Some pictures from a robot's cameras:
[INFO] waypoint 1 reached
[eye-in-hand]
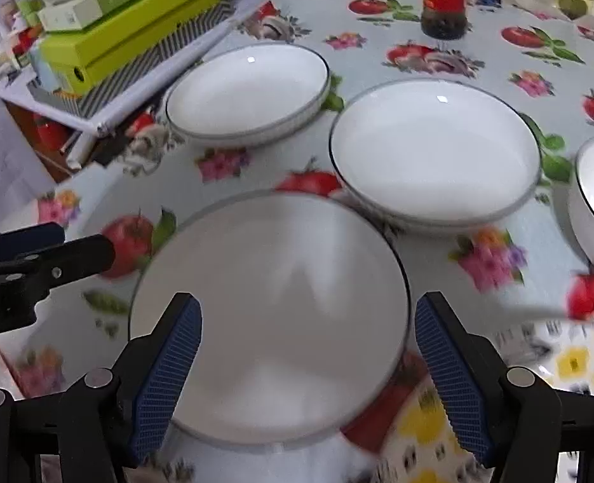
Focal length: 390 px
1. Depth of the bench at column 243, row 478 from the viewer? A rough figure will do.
20 centimetres
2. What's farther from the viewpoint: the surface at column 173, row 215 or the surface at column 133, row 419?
the surface at column 173, row 215
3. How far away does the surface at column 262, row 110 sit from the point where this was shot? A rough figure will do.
39 centimetres
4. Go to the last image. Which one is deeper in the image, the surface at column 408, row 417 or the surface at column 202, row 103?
the surface at column 202, row 103
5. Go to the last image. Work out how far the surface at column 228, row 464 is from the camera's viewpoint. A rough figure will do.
20 centimetres
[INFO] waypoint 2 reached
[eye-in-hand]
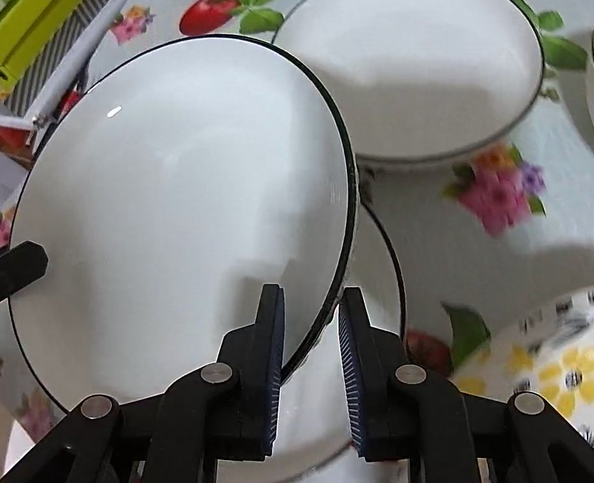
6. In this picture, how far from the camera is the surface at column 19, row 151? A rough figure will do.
83 centimetres
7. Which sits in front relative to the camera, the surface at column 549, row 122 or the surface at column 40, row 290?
the surface at column 40, row 290
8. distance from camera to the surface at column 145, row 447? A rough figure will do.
7 centimetres
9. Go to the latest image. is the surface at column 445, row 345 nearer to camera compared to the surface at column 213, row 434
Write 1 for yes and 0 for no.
0
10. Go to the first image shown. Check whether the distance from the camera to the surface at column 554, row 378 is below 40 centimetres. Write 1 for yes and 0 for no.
1
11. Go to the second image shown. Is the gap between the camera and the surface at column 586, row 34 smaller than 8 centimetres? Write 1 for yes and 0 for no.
0
